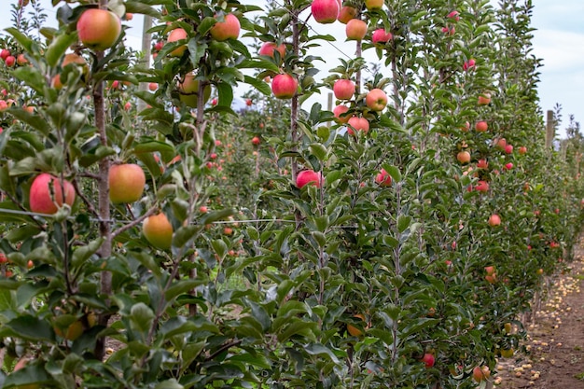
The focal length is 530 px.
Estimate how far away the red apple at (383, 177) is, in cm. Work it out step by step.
Edge pixels: (383, 169), (383, 186)
Physical span ≈ 8.9 cm
Span in pixels = 186 - 169 = 17 px
Distance from the camera = focal length · physical span / span in pixels = 530 · 8.9 / 17 = 277.5 cm
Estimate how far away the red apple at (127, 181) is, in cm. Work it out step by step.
Edge pixels: (127, 163), (127, 203)
Physical span ≈ 9.1 cm
Span in pixels = 203 - 163 = 40 px
Distance from the camera = focal length · physical span / span in pixels = 530 · 9.1 / 40 = 120.6 cm
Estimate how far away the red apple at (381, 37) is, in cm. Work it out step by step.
Edge pixels: (371, 36), (392, 36)
Physical span ≈ 12.0 cm
Span in pixels = 392 - 371 = 21 px
Distance from the camera = focal length · physical span / span in pixels = 530 · 12.0 / 21 = 302.9 cm
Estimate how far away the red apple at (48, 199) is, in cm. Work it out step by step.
Edge pixels: (29, 194), (75, 194)
Physical span ≈ 9.3 cm
Span in pixels = 75 - 29 = 46 px
Distance from the camera = focal length · physical span / span in pixels = 530 · 9.3 / 46 = 107.2 cm
